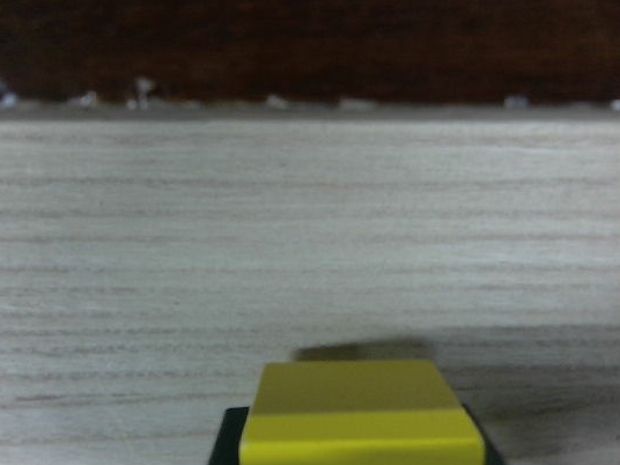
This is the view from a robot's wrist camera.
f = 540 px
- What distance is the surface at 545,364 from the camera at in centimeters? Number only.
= 16.7
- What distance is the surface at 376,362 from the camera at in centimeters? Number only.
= 15.2
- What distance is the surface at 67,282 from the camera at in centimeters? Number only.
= 15.4
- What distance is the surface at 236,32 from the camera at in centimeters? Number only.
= 14.8
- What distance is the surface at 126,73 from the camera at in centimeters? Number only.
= 14.7
